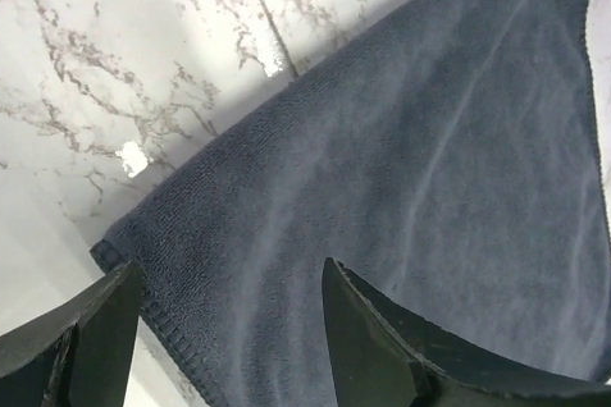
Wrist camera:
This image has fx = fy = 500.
- Determine how far the end effector tips are from the navy towel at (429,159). Reply in plain English.
- The navy towel is located 0.130 m from the end effector's fingertips.
